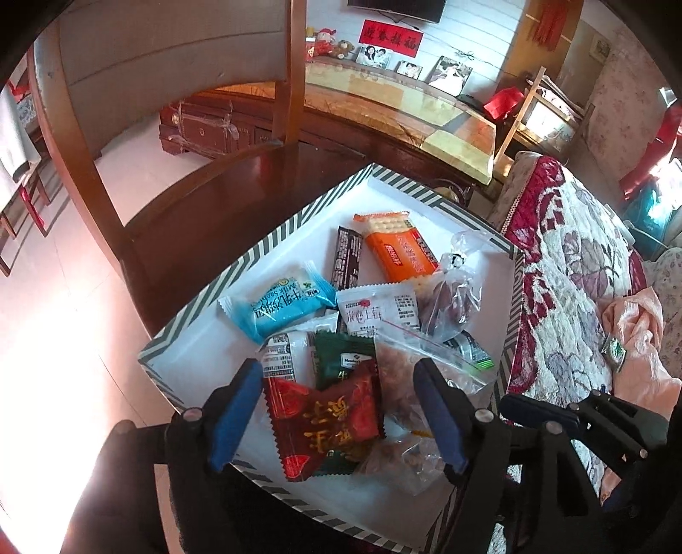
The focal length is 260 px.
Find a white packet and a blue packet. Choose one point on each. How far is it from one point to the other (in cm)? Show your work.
White packet: at (363, 306), depth ~ 19.4 cm
Blue packet: at (299, 295), depth ~ 19.1 cm
Gap across the image ~ 4.8 cm
Depth gap = 19.4 - 19.1 = 0.3 cm
Distance = sqrt(gap across the image**2 + depth gap**2) = sqrt(4.8**2 + 0.3**2) = 4.8 cm
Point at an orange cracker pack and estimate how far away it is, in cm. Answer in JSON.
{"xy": [403, 255], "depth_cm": 23.6}
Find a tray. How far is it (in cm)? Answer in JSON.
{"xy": [197, 353], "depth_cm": 17.1}
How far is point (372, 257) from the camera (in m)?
0.25
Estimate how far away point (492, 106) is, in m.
1.01
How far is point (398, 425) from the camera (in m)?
0.14
